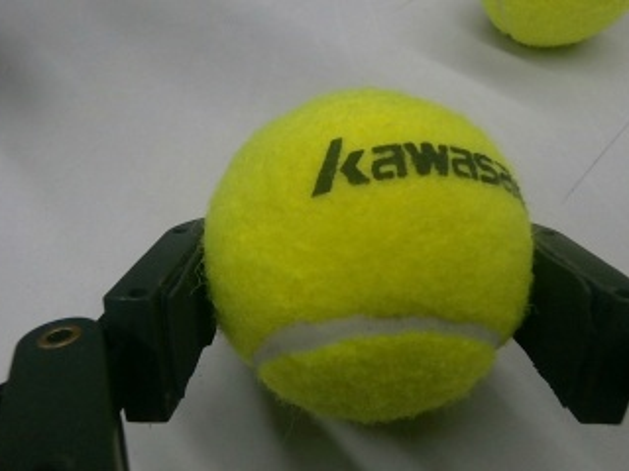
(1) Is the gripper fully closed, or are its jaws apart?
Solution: Open, with its jaws apart
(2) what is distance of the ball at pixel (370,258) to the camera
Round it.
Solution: By my estimate, the ball at pixel (370,258) is 6 centimeters from the camera.
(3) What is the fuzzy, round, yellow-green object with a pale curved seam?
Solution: It is a tennis ball.
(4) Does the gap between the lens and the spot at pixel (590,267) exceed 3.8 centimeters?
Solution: Yes
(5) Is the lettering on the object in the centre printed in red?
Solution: No, the lettering is printed in a dark colour, close to black.
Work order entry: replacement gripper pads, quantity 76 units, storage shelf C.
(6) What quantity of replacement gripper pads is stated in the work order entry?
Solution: The work order entry states a quantity of 76 units.
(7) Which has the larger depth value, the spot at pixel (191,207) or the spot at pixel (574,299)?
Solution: Between the spot at pixel (574,299) and the spot at pixel (191,207), the one that lies farther from the camera is the spot at pixel (191,207).
